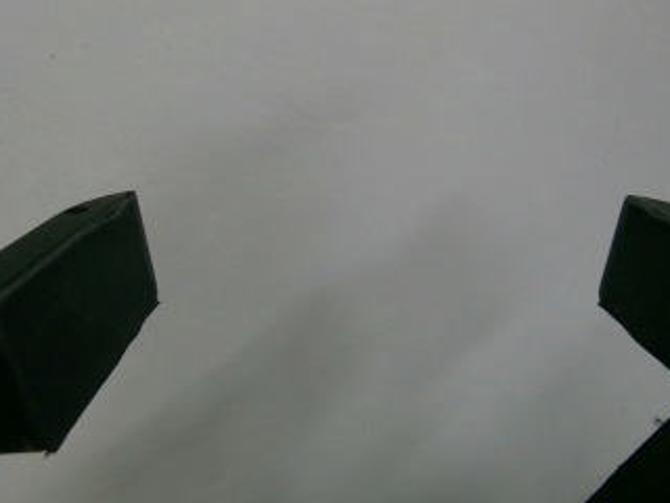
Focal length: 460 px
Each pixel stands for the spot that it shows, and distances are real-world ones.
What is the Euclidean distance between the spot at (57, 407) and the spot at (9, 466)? 9.4 cm.
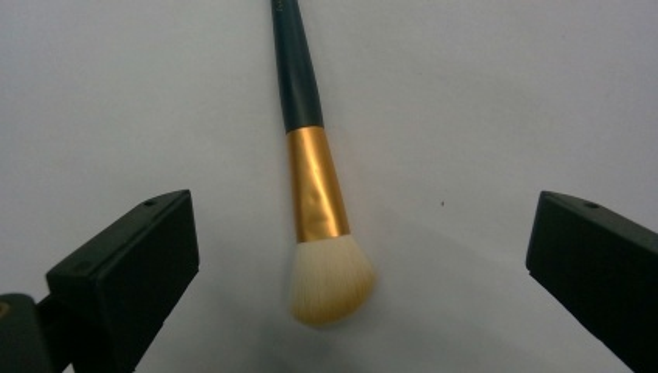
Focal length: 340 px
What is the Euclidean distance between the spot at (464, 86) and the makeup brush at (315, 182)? 8.1 cm.
